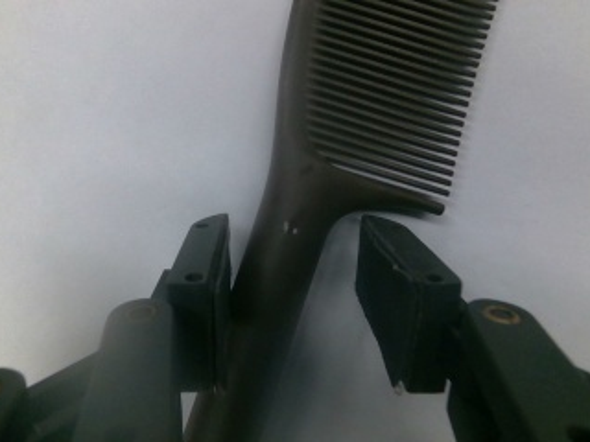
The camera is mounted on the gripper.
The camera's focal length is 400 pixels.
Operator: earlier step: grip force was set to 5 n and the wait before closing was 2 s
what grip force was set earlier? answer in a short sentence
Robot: the grip force was set to 5 n.
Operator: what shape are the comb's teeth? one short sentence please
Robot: they're thin, straight and parallel.
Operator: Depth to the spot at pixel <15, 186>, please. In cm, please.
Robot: It's about 11.7 centimetres away.
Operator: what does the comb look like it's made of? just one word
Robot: plastic
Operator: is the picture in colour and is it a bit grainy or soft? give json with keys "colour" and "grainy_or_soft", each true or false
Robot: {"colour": true, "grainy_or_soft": true}
